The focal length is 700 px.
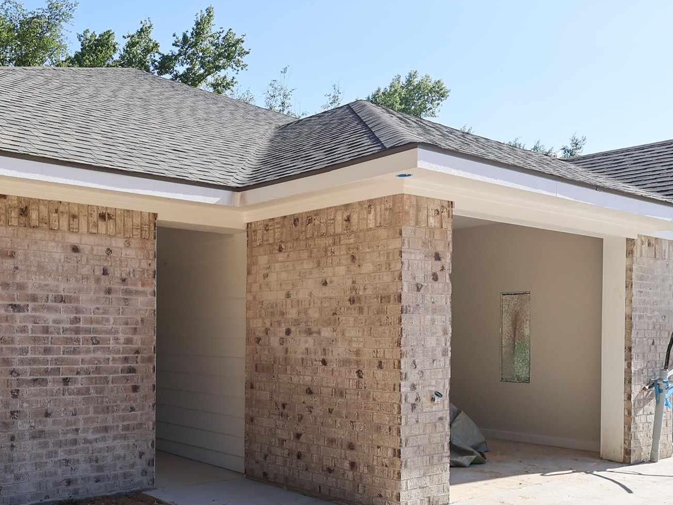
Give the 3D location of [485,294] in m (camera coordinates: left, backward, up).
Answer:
(-2.27, -12.12, -0.75)

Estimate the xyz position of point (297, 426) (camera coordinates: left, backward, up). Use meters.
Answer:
(0.43, -7.37, -1.86)

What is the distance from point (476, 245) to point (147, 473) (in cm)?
718

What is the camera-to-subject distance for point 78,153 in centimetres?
625

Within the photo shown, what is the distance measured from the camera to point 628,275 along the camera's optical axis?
10060 millimetres

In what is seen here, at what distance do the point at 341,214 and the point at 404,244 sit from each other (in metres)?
0.84

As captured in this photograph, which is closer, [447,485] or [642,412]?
[447,485]

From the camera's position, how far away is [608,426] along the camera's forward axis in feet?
33.3

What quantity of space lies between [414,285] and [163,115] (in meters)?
4.56

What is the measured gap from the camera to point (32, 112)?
23.5 feet

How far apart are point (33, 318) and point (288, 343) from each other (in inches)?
108

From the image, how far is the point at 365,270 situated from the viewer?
6.90 m

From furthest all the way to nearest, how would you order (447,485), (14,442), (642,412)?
1. (642,412)
2. (447,485)
3. (14,442)

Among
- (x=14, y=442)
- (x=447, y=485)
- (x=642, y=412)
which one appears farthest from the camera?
(x=642, y=412)

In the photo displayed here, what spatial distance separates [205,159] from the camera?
25.9 feet

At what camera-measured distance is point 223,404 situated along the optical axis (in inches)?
331

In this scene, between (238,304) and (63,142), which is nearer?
(63,142)

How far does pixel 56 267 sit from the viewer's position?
6264 millimetres

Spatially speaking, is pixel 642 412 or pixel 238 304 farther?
pixel 642 412

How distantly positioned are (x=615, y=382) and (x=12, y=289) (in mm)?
7866

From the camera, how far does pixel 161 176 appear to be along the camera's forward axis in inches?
259

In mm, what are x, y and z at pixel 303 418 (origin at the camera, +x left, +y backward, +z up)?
(373, -7324, -1760)

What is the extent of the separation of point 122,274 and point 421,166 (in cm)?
299
